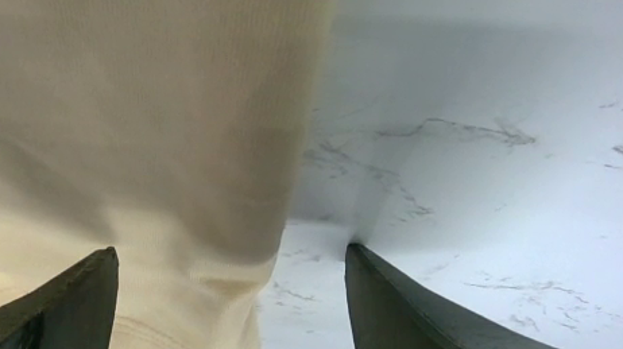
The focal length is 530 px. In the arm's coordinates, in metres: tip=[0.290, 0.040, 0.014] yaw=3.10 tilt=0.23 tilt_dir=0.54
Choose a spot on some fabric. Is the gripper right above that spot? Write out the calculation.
Fabric: pixel (58, 58)
Going straight down, the gripper lands at: (229, 254)
Offset right in the image ≈ -0.033 m
Offset up in the image ≈ 0.065 m
Image right, in the arm's axes = (cos(yaw), sin(yaw)) = (cos(3.10), sin(3.10)) = (-0.999, 0.042)
Image up, in the arm's axes = (-sin(yaw), cos(yaw)) = (-0.042, -0.999)
Move = offset right × image right + offset up × image up = -0.033 × (-0.999, 0.042) + 0.065 × (-0.042, -0.999) = (0.030, -0.066) m
Target = tip + move = (0.290, 0.040) + (0.030, -0.066) = (0.320, -0.026) m
Distance to move = √(0.030² + (-0.066)²) = 0.072 m
Lined up (within 0.02 m)? 0.072 ≥ 0.02, so no
